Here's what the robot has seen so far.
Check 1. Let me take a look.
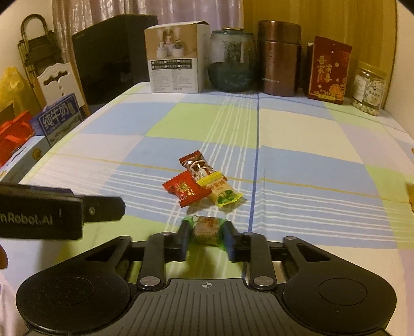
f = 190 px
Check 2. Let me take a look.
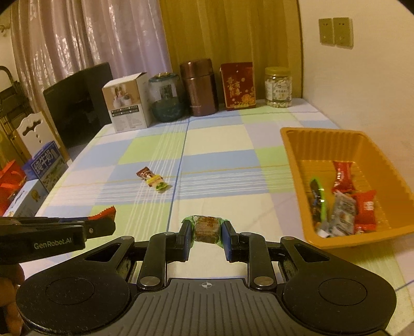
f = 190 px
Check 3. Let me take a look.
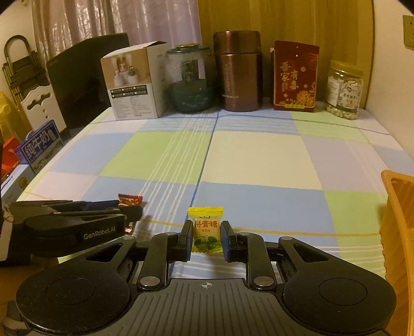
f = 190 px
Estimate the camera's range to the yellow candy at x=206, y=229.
0.137m.

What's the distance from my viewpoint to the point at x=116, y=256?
0.068m.

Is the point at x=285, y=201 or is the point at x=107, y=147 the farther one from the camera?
The point at x=107, y=147.

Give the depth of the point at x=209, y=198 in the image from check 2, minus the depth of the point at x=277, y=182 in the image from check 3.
0.088m.

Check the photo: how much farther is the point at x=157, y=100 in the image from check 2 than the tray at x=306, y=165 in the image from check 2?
0.263m.

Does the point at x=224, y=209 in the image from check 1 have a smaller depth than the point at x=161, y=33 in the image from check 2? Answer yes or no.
Yes.

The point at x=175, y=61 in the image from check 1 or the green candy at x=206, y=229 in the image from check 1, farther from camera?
The point at x=175, y=61 in the image from check 1.

